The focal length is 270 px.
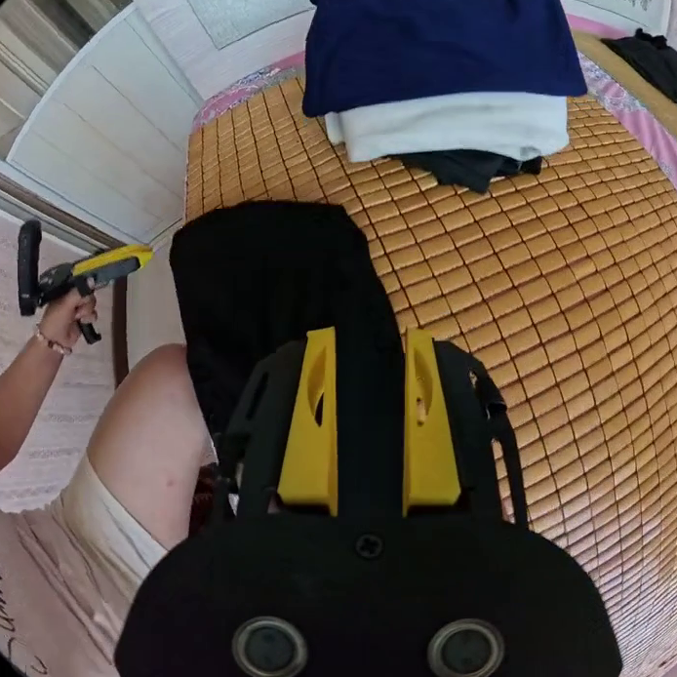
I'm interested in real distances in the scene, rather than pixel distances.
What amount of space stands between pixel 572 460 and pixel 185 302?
20.52 inches

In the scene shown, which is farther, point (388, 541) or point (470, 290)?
point (470, 290)

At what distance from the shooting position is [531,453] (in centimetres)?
23.1

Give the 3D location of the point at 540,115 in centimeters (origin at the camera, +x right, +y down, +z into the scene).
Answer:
(22.4, -25.8, 19.3)

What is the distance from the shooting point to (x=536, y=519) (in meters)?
0.21

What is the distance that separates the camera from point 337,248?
1.026 ft

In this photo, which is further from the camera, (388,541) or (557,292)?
(557,292)

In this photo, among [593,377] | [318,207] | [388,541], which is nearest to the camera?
[388,541]

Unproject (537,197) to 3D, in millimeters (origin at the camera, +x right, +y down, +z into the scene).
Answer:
(252, -183, 266)

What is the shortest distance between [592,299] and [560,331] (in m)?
0.07

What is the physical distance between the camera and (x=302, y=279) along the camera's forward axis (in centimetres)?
31.3

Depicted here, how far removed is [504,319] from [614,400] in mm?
173

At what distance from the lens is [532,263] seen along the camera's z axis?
0.26 m

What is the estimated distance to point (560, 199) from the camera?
0.26m

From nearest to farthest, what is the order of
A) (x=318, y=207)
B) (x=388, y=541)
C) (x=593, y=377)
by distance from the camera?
(x=388, y=541) → (x=593, y=377) → (x=318, y=207)

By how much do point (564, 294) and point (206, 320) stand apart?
439mm

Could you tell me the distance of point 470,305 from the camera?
272mm

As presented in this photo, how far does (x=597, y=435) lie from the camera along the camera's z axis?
0.686 feet

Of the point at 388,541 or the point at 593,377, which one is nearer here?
the point at 388,541

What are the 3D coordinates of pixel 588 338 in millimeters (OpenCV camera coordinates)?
(281, 2, 228)

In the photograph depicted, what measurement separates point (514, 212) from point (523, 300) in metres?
0.12

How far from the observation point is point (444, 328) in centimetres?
27.7

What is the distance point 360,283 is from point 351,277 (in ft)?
0.04
